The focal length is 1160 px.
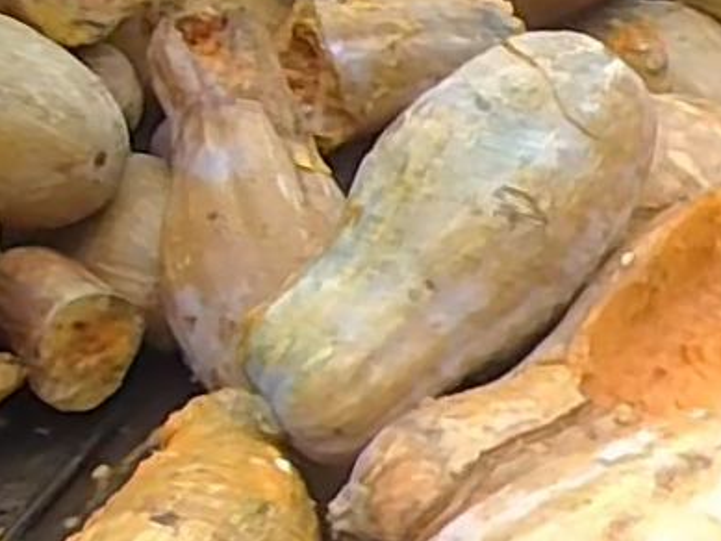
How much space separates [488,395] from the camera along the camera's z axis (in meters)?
0.533

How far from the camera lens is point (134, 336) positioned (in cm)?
72.4

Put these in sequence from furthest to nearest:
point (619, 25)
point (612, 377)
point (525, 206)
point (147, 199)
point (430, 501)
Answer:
point (619, 25) → point (147, 199) → point (612, 377) → point (525, 206) → point (430, 501)

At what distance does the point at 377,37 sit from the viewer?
2.609ft

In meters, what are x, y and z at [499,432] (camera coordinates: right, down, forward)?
(0.061, 0.071, 0.510)

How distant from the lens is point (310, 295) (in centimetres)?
55.1

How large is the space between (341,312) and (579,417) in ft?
0.389

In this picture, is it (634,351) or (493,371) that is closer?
(493,371)

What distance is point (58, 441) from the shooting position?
2.331 feet

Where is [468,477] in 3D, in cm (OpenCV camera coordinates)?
(4.6, 8.8, 49.6)

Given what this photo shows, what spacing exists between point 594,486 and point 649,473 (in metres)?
0.021

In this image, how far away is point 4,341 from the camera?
72.7 centimetres

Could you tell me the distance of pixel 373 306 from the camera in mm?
541

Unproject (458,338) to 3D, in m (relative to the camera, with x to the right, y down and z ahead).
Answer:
(0.047, 0.032, 0.548)

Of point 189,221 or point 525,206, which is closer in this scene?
point 525,206

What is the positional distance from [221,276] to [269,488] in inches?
7.50

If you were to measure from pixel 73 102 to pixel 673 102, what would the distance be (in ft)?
1.297

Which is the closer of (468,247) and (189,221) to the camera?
(468,247)

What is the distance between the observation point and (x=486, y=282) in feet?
1.776

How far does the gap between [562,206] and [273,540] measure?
209 mm

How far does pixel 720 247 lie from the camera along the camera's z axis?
61.8 centimetres

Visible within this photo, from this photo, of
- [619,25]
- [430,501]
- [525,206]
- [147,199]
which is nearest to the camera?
[430,501]

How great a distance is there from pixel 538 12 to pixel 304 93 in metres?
0.261
